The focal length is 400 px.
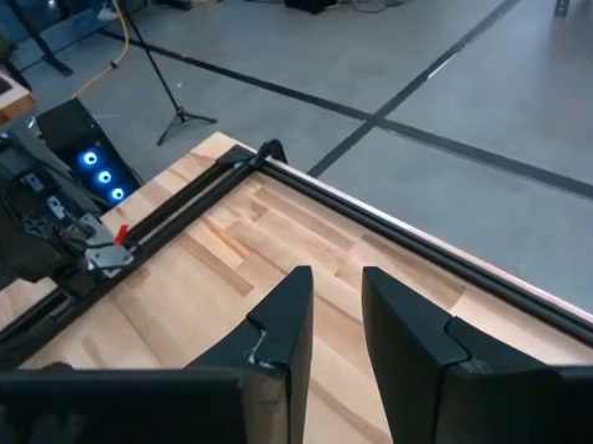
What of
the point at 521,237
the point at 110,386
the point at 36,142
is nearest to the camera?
the point at 110,386

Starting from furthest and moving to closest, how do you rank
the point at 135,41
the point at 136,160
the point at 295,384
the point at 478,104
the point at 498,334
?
the point at 135,41 → the point at 136,160 → the point at 478,104 → the point at 498,334 → the point at 295,384

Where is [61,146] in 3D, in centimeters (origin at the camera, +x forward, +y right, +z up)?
(182.4, -106.0, 34.2)

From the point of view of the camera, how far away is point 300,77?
2791 millimetres

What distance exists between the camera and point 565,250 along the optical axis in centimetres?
148.6

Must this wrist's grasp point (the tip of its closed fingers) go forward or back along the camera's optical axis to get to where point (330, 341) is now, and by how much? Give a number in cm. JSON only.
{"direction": "forward", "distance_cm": 42.3}

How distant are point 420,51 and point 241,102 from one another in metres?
1.254

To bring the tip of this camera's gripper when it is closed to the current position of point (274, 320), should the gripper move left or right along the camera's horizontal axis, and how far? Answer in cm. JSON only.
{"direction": "left", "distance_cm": 1.7}

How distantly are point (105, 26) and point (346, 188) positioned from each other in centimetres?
403.1

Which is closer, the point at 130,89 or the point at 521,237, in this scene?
the point at 521,237

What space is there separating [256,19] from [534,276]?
3284 millimetres

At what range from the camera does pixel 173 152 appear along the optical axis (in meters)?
2.541

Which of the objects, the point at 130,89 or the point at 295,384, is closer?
the point at 295,384

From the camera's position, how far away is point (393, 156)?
2.042m

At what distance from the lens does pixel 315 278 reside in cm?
60.3

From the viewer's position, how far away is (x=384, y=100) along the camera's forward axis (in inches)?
93.42

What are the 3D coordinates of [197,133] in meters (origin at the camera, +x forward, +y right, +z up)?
(2.618, -0.643, 0.573)

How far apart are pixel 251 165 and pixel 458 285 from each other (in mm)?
443

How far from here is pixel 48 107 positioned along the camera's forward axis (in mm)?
3425

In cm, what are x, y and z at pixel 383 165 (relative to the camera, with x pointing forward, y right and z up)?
(201.9, 44.0, 28.4)

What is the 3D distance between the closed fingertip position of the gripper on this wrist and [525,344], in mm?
463

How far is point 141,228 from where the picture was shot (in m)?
0.738

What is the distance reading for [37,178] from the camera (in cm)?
190.4

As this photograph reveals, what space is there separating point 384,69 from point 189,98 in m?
1.415

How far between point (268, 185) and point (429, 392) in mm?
715

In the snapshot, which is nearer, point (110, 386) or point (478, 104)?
point (110, 386)

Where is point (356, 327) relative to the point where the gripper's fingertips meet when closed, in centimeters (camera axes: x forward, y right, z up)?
(42.8, 6.7, -12.3)
